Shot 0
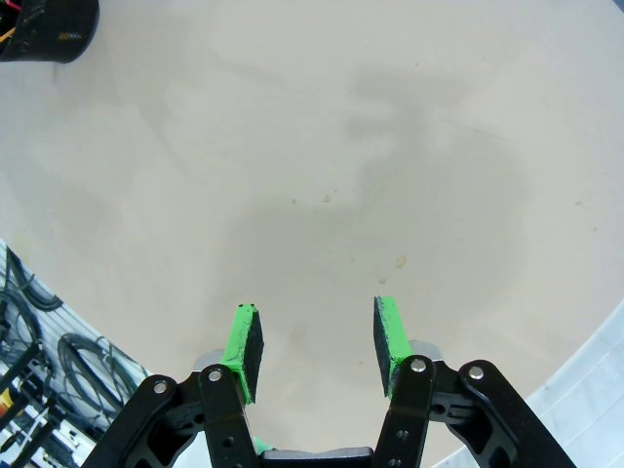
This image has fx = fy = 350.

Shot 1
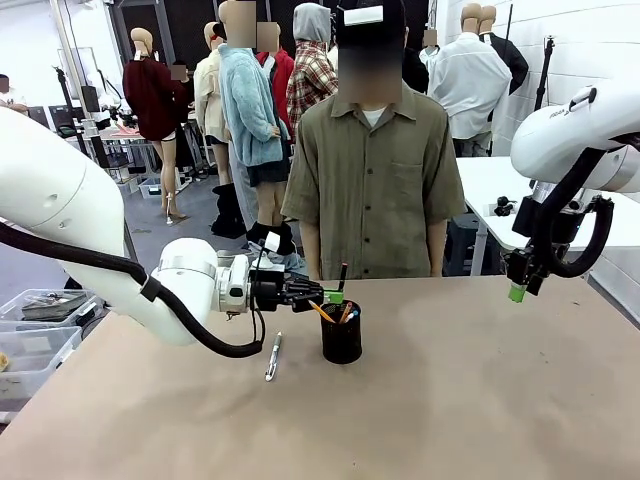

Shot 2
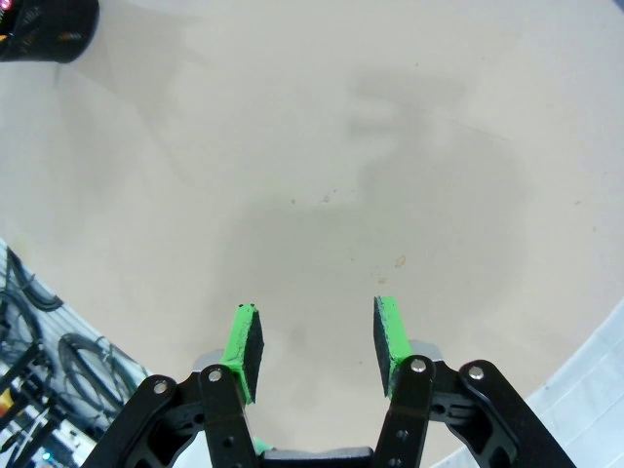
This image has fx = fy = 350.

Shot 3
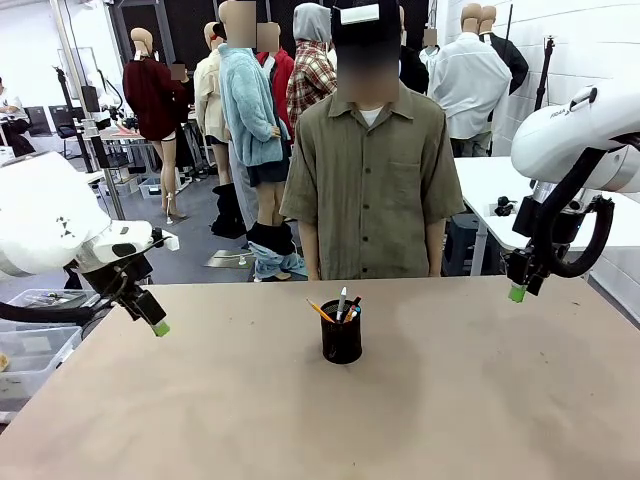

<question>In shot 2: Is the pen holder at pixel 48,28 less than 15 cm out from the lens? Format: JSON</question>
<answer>{"value": false}</answer>
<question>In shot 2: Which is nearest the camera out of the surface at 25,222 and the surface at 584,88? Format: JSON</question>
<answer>{"value": "surface at 584,88"}</answer>
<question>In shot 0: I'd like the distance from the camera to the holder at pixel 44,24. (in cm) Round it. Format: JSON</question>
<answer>{"value_cm": 19}</answer>
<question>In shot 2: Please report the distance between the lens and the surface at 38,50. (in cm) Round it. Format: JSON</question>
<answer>{"value_cm": 20}</answer>
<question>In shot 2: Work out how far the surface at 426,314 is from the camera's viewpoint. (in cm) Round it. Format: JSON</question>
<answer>{"value_cm": 30}</answer>
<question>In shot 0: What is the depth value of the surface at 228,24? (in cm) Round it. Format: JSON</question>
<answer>{"value_cm": 24}</answer>
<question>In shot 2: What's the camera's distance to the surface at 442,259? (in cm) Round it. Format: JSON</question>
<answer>{"value_cm": 28}</answer>
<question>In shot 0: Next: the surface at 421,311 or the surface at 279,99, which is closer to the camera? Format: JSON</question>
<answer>{"value": "surface at 279,99"}</answer>
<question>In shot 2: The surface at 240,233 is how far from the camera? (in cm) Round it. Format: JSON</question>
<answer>{"value_cm": 30}</answer>
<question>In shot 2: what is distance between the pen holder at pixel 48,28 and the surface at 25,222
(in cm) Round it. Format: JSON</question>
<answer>{"value_cm": 25}</answer>
